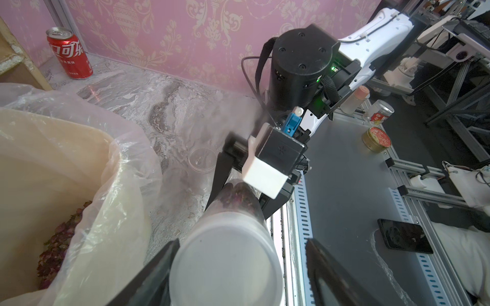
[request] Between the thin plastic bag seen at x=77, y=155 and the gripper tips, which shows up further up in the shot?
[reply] The thin plastic bag seen at x=77, y=155 is further up in the shot.
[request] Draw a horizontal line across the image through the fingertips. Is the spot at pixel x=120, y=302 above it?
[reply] No.
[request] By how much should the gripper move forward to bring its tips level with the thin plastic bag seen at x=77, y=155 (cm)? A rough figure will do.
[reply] Along where the gripper points, the separation between its tips and the thin plastic bag seen at x=77, y=155 is 11 centimeters.
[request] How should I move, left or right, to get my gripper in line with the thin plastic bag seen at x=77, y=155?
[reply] To line up with the thin plastic bag seen at x=77, y=155, the gripper must shift left.
